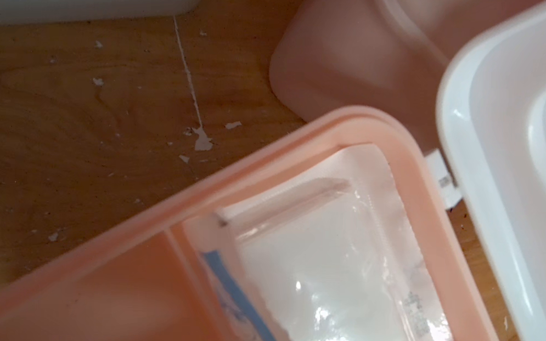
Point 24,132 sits 199 millimetres from the camera.
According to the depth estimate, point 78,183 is 204 millimetres from the camera.
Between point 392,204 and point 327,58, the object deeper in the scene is point 327,58.
